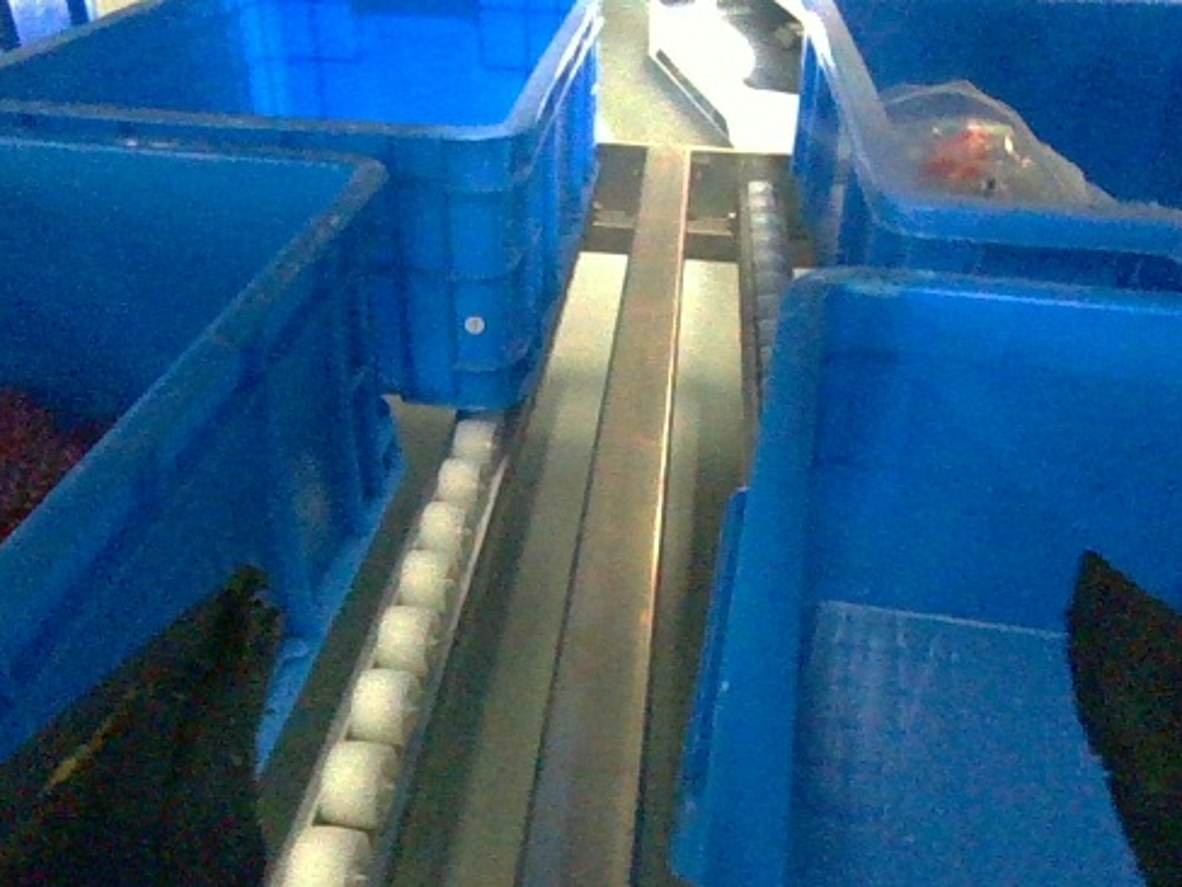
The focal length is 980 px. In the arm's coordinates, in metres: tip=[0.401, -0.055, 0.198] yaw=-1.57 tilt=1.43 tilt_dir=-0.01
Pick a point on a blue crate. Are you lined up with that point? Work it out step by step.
Blue crate: at (899, 803)
Spot straight below the gripper: below the picture
Offset right in the picture ≈ 0.107 m
Offset up in the picture ≈ 0.114 m
Picture right, in the arm's axes = (cos(yaw), sin(yaw)) = (cos(-1.57), sin(-1.57)) = (0.001, -1.000)
Picture up, in the arm's axes = (-sin(yaw), cos(yaw)) = (1.000, 0.001)
Move = offset right × picture right + offset up × picture up = 0.107 × (0.001, -1.000) + 0.114 × (1.000, 0.001) = (0.114, -0.107) m
Target = tip + move = (0.401, -0.055) + (0.114, -0.107) = (0.515, -0.162) m
Length of the move = √(0.114² + (-0.107)²) = 0.156 m
Lined up (within 0.02 m)? 0.156 ≥ 0.02, so no
